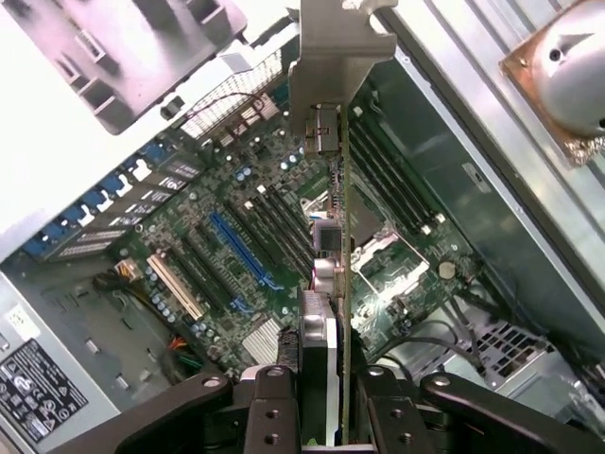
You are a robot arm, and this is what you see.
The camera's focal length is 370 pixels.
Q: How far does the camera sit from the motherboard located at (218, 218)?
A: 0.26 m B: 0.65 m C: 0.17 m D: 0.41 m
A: D
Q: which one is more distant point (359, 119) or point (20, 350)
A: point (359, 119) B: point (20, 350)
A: A
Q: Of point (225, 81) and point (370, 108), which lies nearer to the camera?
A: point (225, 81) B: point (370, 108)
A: A
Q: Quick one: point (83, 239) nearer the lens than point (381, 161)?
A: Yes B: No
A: A
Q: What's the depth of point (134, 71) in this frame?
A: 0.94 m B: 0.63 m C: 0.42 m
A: C
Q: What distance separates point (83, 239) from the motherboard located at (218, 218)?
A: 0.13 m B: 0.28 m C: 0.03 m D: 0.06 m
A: A
